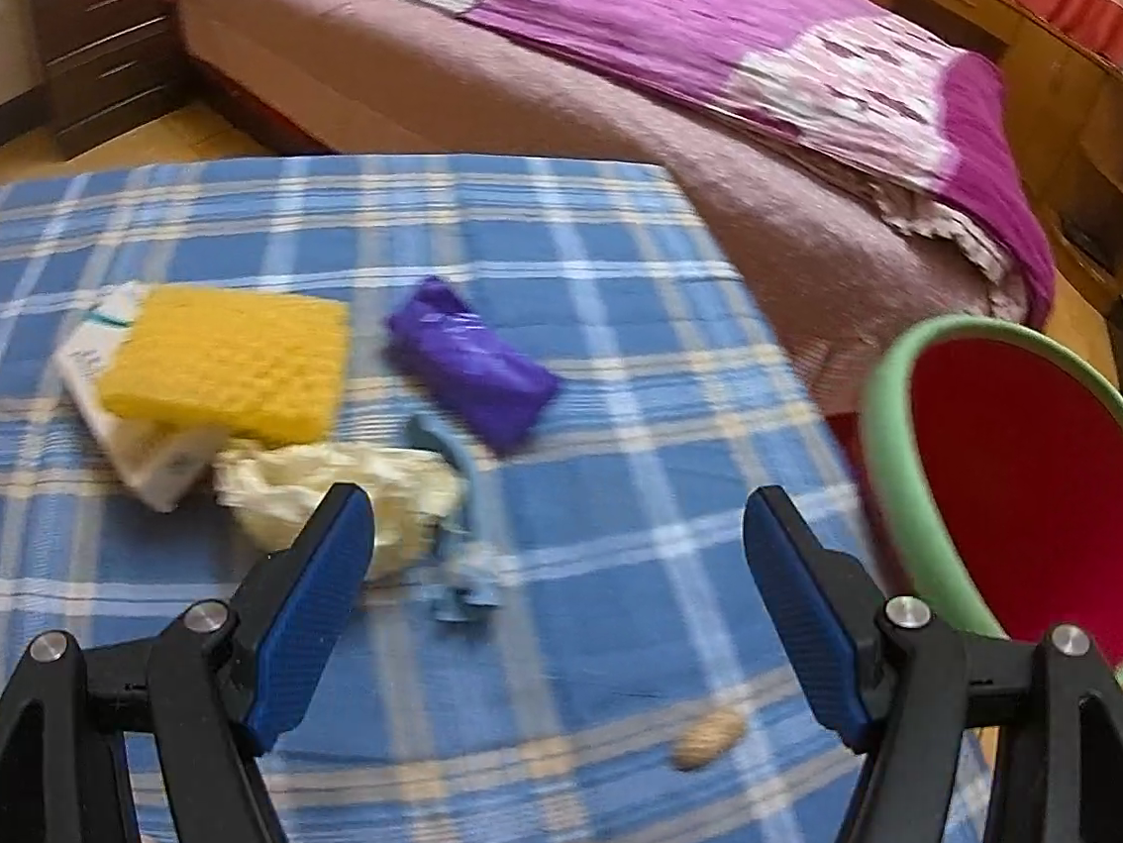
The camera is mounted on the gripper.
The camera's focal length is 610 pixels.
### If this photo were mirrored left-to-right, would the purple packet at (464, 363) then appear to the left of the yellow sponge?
Yes

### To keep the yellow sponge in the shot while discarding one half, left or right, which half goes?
Right

